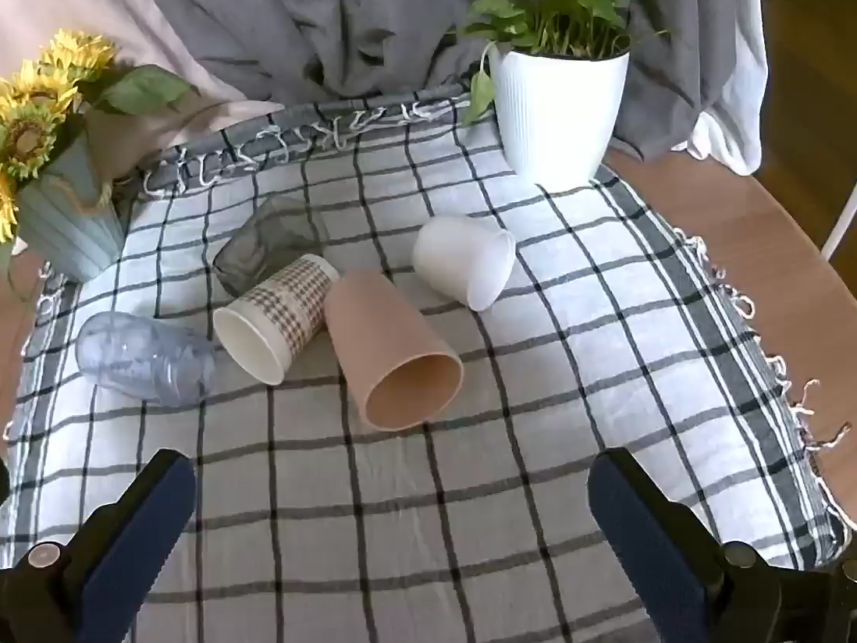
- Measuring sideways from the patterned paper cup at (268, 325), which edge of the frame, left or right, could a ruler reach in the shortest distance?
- Left
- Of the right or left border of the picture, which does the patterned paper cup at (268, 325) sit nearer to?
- Left
